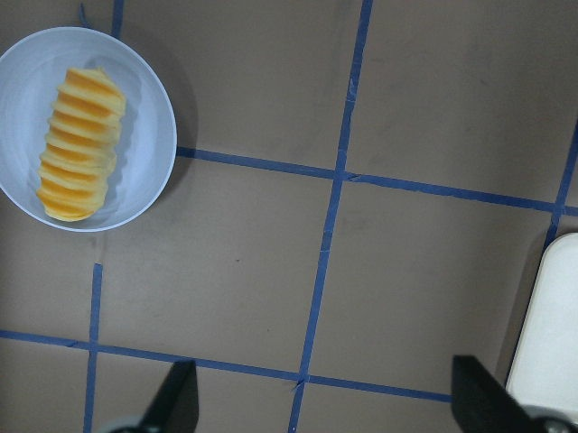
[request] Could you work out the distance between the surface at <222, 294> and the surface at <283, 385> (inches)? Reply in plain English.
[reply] The vector from the surface at <222, 294> to the surface at <283, 385> has a length of 5.2 in.
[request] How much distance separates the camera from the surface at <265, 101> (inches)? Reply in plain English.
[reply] The depth of the surface at <265, 101> is 17.0 in.
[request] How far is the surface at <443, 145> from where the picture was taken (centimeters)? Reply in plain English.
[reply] The depth of the surface at <443, 145> is 43.7 cm.
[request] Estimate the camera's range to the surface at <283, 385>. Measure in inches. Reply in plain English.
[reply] The surface at <283, 385> is at a depth of 19.4 in.
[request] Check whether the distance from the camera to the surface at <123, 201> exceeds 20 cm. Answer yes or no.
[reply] Yes.
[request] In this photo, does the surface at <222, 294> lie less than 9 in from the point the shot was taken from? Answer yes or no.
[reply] No.
